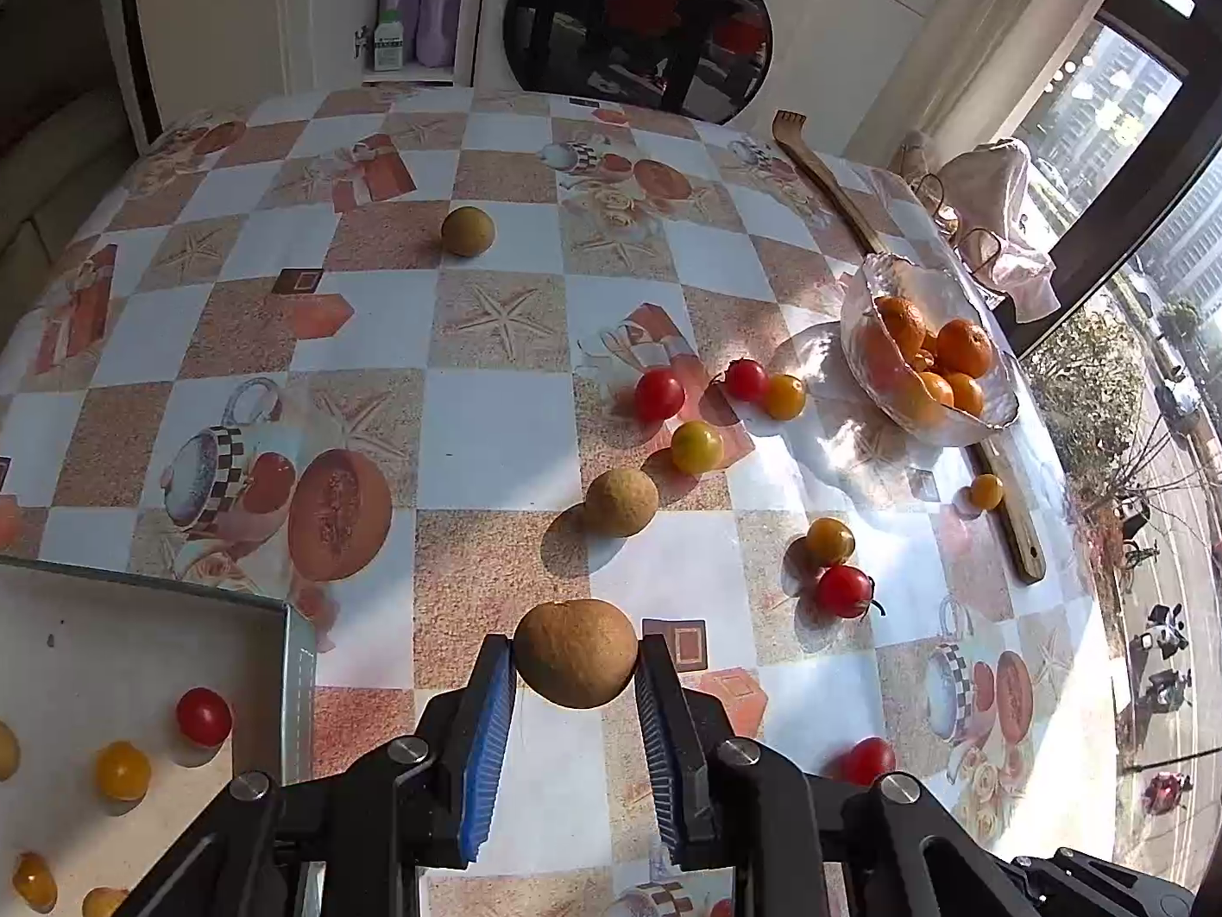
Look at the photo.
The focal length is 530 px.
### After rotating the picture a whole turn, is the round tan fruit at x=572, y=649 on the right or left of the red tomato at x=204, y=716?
right

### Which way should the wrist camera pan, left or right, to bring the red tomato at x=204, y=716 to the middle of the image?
left

